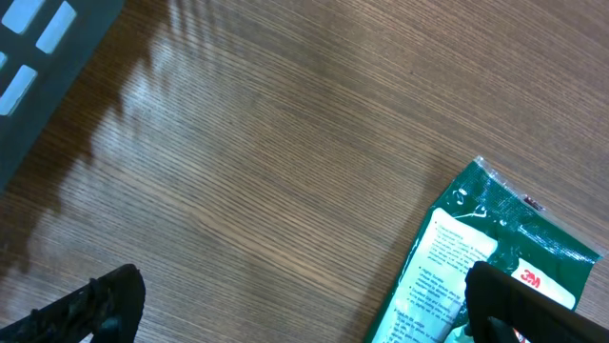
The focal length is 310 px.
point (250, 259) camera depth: 20.9 cm
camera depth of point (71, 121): 19.8 cm
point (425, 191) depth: 23.1 cm
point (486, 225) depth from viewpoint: 22.8 cm
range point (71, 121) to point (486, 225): 29.6 cm
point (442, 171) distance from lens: 23.4 cm
